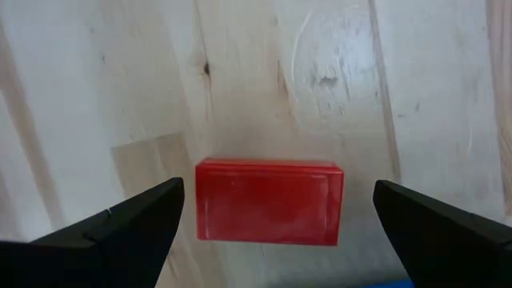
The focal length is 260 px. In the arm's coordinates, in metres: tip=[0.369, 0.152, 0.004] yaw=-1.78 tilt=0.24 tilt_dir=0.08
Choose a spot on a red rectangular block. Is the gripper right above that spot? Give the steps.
Red rectangular block: at (269, 199)
Spot straight below the gripper: (281, 189)
Error right in the picture: about -0.006 m
Error up in the picture: about -0.004 m
Picture right, in the arm's axes = (cos(yaw), sin(yaw)) = (cos(-1.78), sin(-1.78)) = (-0.208, -0.978)
Picture up, in the arm's axes = (-sin(yaw), cos(yaw)) = (0.978, -0.208)
Move = error right * picture right + error up * picture up = -0.006 * (-0.208, -0.978) + (-0.004) * (0.978, -0.208) = (-0.003, 0.007) m
Goal = tip + move = (0.369, 0.152) + (-0.003, 0.007) = (0.366, 0.159) m
Distance to move = sqrt((-0.003)^2 + 0.007^2) = 0.008 m
Lined up (within 0.02 m)? 0.008 < 0.02, so yes
